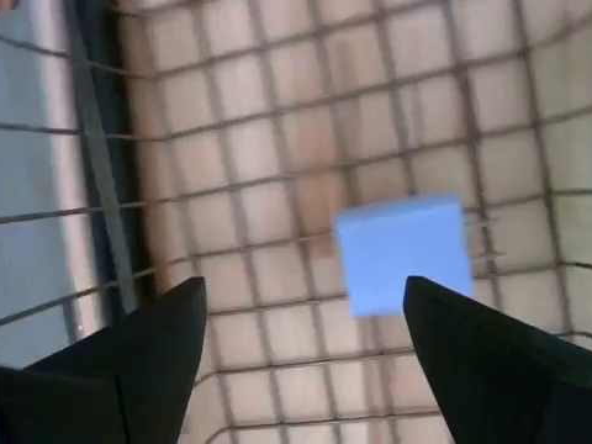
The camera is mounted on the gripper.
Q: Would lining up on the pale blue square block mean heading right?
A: yes
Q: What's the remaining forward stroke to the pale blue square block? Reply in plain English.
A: Estimated 4.1 cm.
